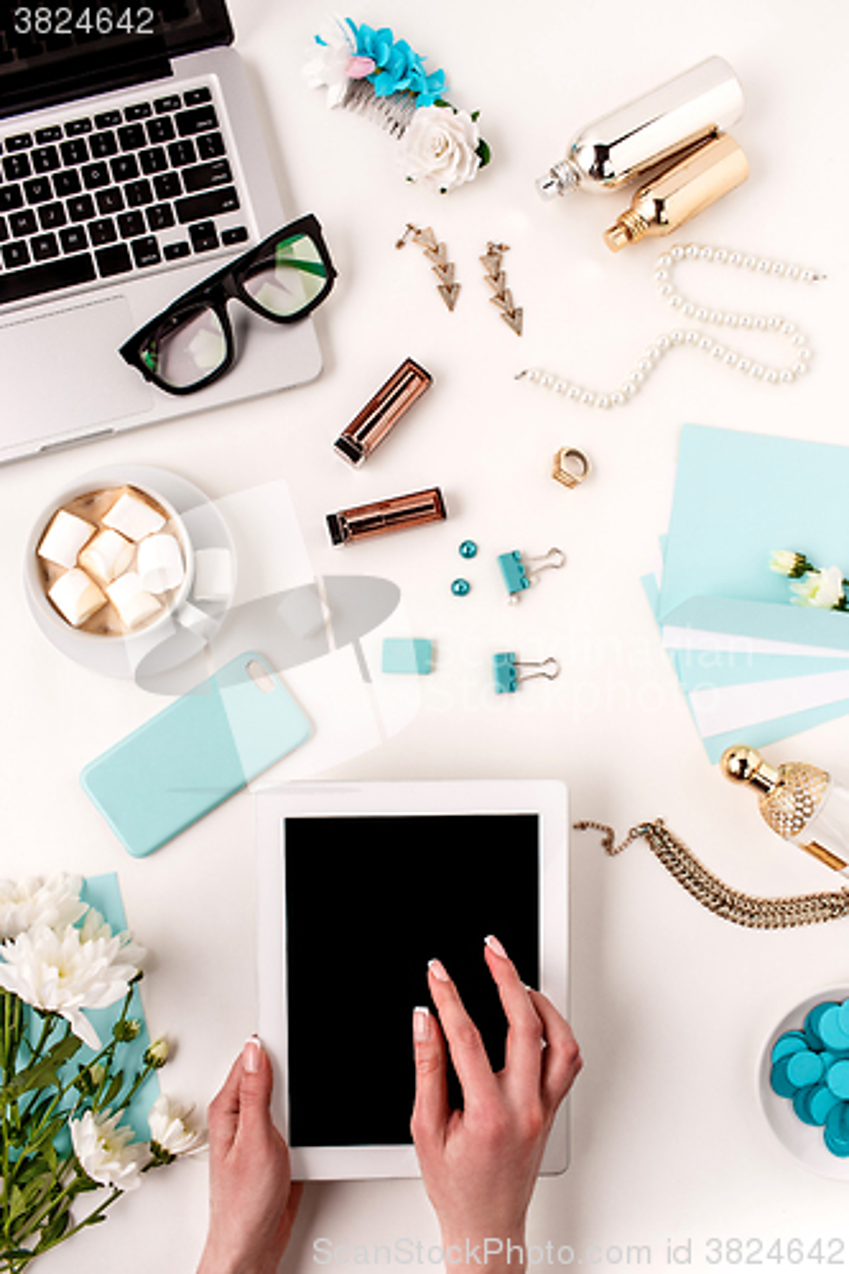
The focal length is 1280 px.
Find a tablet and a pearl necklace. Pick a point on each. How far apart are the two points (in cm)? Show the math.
Tablet: at (383, 949), depth ≈ 72.2 cm
Pearl necklace: at (697, 332), depth ≈ 80.8 cm
Gap across the image ≈ 41.6 cm
Depth gap = 80.8 − 72.2 = 8.6 cm
Straight-line distance = √(gap across the image² + depth gap²) = √(41.6² + 8.6²) = 42.5 cm
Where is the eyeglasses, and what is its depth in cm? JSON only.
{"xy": [205, 309], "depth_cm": 77.2}
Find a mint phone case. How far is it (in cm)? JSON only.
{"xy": [195, 755], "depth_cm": 78.5}
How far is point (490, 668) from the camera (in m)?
0.793
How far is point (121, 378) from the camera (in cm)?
77.9
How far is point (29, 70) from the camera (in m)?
0.764
